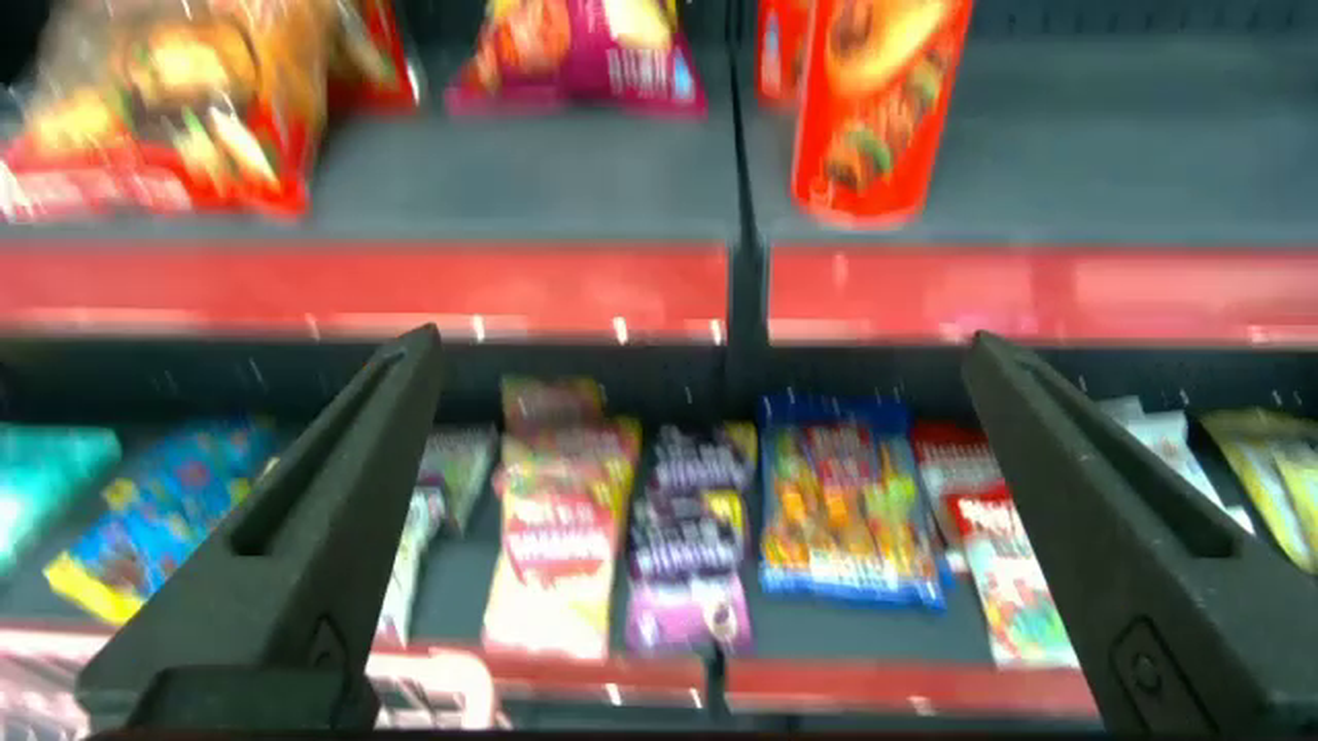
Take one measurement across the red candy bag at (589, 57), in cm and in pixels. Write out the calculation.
True span ≈ 14.0 cm
Opposite edges: (472, 57), (690, 57)
Span in pixels = 690 - 472 = 218 px
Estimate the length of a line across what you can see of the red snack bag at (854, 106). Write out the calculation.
True span ≈ 5.9 cm
Opposite edges: (804, 100), (943, 118)
Span in pixels = √((943 - 804)² + (118 - 100)²) = 140 px
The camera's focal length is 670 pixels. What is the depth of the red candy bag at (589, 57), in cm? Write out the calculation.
Distance from the camera = focal length × true span / span in pixels = 670 × 14.0 / 218 = 43.0 cm
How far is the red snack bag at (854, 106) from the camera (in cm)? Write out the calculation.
Distance from the camera = focal length × true span / span in pixels = 670 × 5.9 / 140 = 28.2 cm
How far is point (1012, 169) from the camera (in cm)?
34.0
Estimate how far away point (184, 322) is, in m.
0.332
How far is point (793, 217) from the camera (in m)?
0.314
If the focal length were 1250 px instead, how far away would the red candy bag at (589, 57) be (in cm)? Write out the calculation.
Distance from the camera = focal length × true span / span in pixels = 1250 × 14.0 / 218 = 80.3 cm
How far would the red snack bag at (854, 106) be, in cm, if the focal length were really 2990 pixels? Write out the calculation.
Distance from the camera = focal length × true span / span in pixels = 2990 × 5.9 / 140 = 126.0 cm
